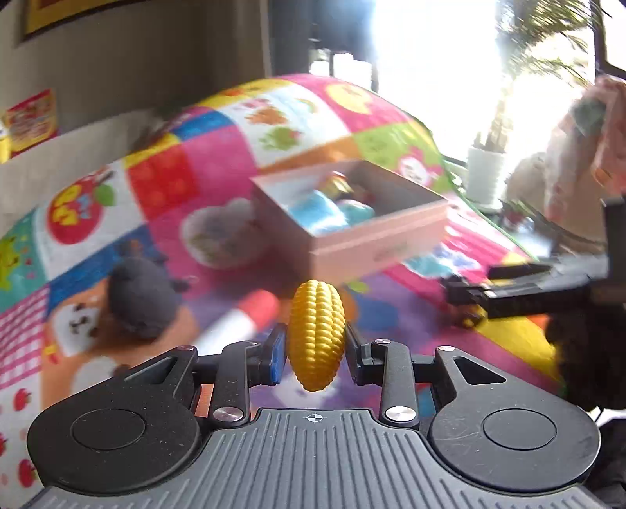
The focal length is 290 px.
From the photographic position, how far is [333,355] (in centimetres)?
12.0

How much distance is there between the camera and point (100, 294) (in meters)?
0.296

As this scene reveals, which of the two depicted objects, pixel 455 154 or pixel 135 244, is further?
pixel 455 154

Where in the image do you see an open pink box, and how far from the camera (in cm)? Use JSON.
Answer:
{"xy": [376, 242], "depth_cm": 29.8}

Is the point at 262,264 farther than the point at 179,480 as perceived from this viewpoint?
Yes

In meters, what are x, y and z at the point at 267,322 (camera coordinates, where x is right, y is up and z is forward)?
(-0.041, -0.056, 0.250)

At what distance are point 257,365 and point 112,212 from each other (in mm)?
399

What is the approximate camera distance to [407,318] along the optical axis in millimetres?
265

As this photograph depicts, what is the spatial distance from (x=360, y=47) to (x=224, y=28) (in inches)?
41.08

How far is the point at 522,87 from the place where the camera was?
1183 mm

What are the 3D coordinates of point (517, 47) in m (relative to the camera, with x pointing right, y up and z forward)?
(1.168, 1.211, 1.035)

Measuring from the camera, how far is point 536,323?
239mm

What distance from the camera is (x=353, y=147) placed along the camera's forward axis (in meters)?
0.519

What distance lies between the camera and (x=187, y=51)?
885 mm

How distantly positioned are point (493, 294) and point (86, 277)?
47.3cm

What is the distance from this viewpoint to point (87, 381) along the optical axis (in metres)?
0.192

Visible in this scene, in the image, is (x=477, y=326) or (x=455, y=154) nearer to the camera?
(x=477, y=326)

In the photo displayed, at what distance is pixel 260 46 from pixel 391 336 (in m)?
0.804

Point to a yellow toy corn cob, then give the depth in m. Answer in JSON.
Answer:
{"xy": [315, 333], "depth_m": 0.122}
